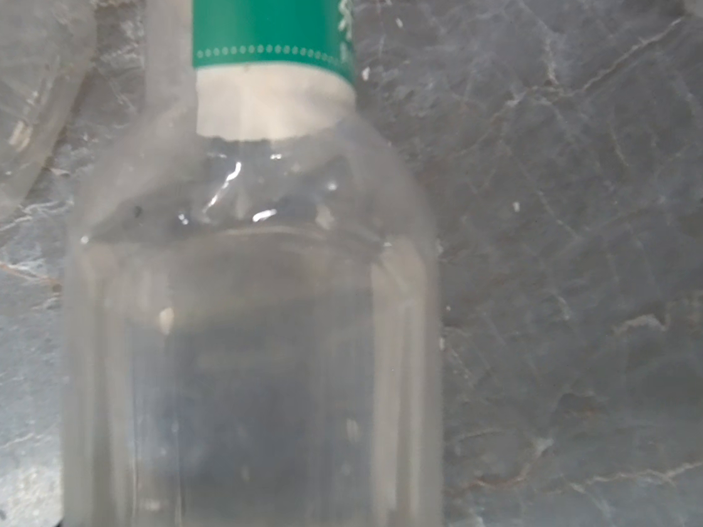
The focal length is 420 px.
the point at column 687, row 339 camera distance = 15 cm.
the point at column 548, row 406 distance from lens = 14 cm.
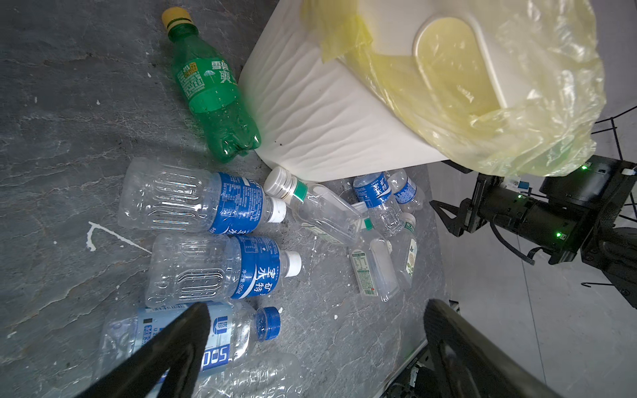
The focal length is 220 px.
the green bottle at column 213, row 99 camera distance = 24 cm.
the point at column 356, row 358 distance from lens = 40 cm.
